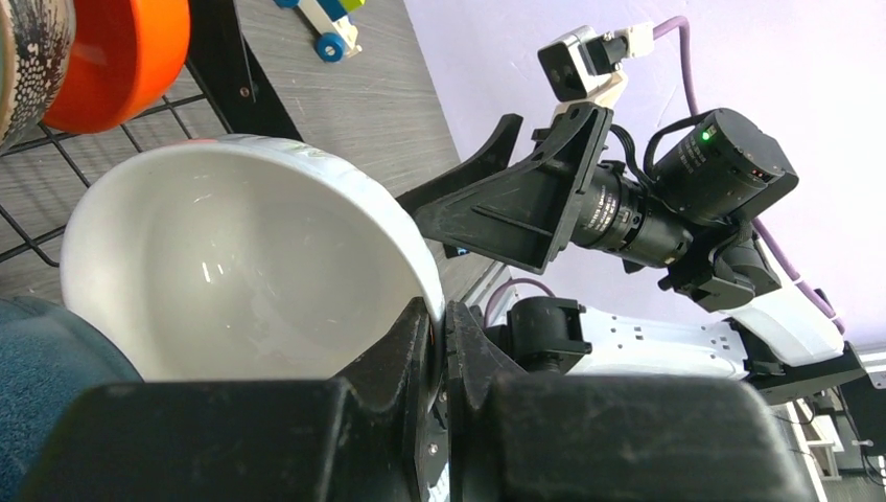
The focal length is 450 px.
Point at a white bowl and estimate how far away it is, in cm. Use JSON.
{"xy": [248, 260], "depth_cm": 18.0}
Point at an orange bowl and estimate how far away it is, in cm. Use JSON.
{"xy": [134, 31], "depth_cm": 17.2}
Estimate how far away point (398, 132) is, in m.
0.58
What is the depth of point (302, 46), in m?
0.44
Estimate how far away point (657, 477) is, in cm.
3.0
